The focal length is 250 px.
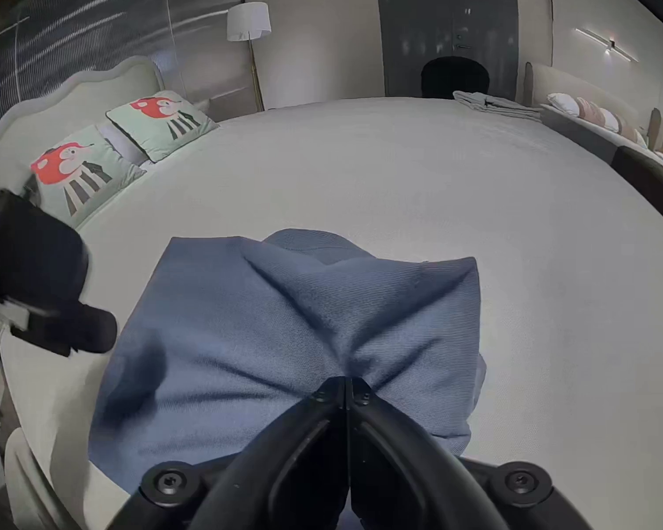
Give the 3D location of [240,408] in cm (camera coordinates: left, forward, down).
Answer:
(4.4, 10.0, 6.6)

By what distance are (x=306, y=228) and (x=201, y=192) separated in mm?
245

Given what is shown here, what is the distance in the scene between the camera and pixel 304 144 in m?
0.466

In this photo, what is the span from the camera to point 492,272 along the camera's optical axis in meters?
0.164

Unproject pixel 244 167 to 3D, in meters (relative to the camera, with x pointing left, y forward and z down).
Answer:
(0.160, 0.418, -0.176)

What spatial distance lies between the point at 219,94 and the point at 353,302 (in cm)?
244.8

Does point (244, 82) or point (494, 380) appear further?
point (244, 82)

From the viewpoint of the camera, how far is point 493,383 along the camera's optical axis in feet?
0.350

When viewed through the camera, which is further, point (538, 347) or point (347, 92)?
point (347, 92)

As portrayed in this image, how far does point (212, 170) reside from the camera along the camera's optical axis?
45.5 centimetres

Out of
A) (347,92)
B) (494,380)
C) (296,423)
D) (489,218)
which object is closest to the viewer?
(296,423)

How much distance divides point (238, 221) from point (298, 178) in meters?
0.109

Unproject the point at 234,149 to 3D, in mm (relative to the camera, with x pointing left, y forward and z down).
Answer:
(245, 557, -288)

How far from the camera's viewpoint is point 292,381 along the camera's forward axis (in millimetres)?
100

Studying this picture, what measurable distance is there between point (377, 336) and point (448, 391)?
0.039 metres

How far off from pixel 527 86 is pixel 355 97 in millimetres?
1888

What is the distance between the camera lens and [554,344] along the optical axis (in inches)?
4.38

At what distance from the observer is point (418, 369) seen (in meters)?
0.091

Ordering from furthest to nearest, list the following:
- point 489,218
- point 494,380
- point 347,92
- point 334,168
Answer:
point 347,92, point 334,168, point 489,218, point 494,380

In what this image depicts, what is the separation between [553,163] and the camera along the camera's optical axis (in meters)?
0.319

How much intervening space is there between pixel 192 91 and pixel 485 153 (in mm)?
2081

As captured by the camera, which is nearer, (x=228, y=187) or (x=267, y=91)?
(x=228, y=187)

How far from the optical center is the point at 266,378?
0.335 feet
